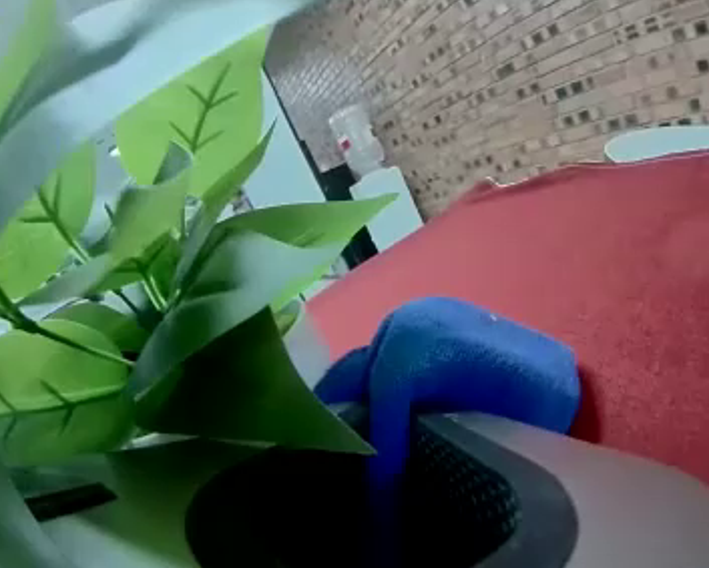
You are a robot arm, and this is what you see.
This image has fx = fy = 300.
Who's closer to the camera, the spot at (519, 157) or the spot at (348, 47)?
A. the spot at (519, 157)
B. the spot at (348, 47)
A. the spot at (519, 157)

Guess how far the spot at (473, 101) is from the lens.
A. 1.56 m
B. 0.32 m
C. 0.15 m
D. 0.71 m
A. 1.56 m

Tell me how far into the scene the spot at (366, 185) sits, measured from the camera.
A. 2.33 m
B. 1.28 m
A. 2.33 m

